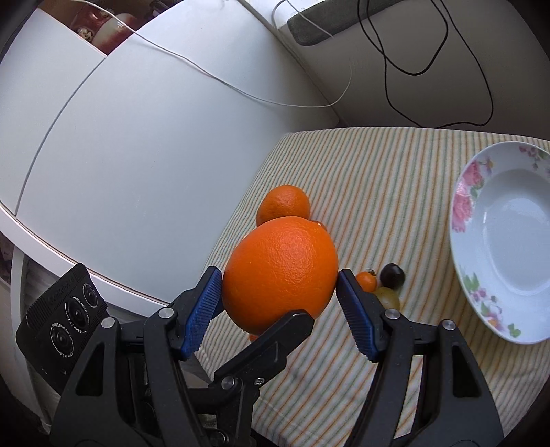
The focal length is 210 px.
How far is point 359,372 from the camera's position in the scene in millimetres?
136

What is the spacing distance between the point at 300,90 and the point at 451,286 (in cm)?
48.8

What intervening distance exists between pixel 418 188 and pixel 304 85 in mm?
398

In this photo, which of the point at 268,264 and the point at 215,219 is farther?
the point at 215,219

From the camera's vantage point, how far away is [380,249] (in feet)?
0.616

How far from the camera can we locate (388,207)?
0.201 meters

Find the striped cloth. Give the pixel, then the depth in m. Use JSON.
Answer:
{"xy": [378, 179], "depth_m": 0.225}

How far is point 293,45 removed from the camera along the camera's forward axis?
0.372 metres

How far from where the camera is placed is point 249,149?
39.9cm

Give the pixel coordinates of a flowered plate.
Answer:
(461, 206)

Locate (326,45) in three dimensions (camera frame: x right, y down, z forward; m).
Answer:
(0.106, -0.362, 0.330)

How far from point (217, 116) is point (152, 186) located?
168 millimetres

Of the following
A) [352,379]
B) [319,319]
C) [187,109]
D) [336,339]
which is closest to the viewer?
[352,379]

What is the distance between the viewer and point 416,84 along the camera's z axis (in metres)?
0.292

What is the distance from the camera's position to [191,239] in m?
0.363

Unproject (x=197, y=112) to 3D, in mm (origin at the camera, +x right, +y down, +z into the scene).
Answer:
(-136, -182, 321)

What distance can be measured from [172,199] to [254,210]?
0.467 feet

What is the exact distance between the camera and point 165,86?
0.272 m

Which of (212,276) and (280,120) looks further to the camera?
(280,120)
